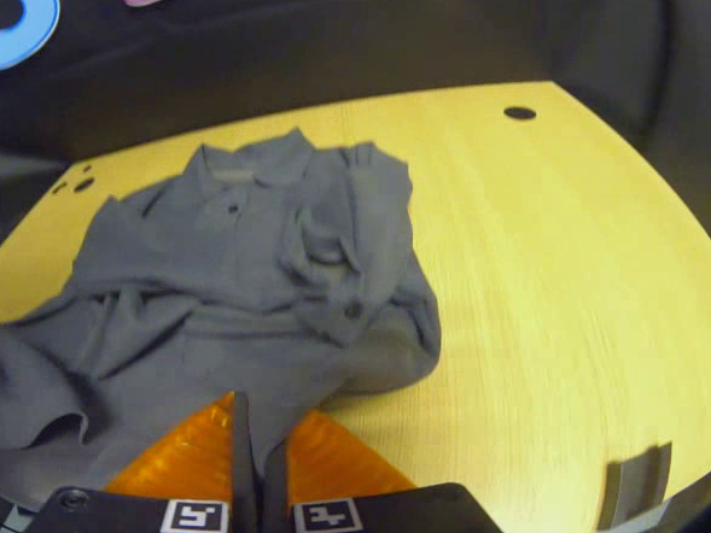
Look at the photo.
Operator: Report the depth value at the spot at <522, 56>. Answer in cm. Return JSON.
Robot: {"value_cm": 56.6}
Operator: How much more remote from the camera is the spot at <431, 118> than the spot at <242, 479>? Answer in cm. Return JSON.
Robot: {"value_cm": 48.1}
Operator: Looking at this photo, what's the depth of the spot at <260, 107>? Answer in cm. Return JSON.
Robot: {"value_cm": 64.1}
